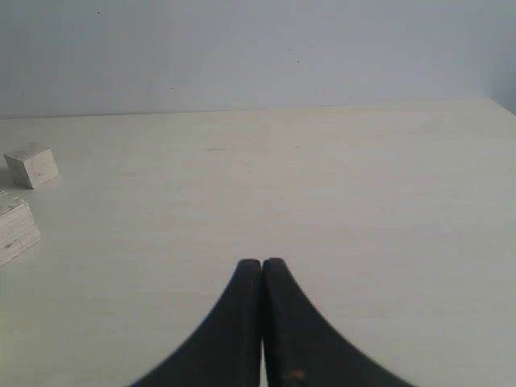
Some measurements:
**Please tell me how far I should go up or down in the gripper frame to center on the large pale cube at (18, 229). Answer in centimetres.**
11.0 down

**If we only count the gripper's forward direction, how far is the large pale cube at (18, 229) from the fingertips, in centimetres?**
25.1

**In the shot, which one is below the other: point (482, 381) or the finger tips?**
Point (482, 381).

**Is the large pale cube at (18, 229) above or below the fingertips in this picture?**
Above.

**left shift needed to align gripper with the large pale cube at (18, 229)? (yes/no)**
Yes.

